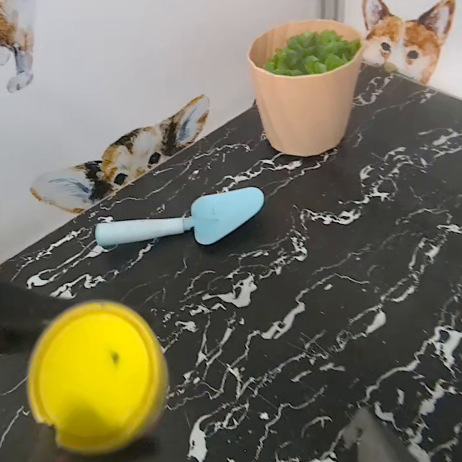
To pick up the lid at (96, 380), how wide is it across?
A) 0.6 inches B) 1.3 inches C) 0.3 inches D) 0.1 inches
B
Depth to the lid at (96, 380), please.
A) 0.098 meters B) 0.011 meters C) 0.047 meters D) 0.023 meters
A
